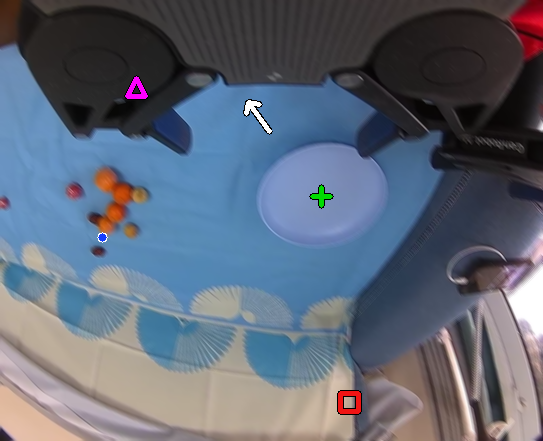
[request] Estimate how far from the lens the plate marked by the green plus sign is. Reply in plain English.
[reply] The picture puts the plate marked by the green plus sign at a depth of 0.400 m.
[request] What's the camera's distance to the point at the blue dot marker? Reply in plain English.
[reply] From the viewpoint of this photo, the point at the blue dot marker is 0.457 m away.
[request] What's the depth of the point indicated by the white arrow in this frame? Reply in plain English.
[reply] From the lens, the point indicated by the white arrow is about 0.301 m away.
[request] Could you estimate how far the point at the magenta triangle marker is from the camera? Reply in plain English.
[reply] Measured from the camera, the point at the magenta triangle marker is 0.055 m away.
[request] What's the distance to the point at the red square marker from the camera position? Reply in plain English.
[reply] The distance from the camera to the point at the red square marker is 0.550 m.
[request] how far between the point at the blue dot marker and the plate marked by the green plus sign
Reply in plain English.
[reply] From the point at the blue dot marker to the plate marked by the green plus sign it is 0.456 m.
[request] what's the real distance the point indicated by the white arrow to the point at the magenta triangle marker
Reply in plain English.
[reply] The vector from the point indicated by the white arrow to the point at the magenta triangle marker has a length of 0.268 m.
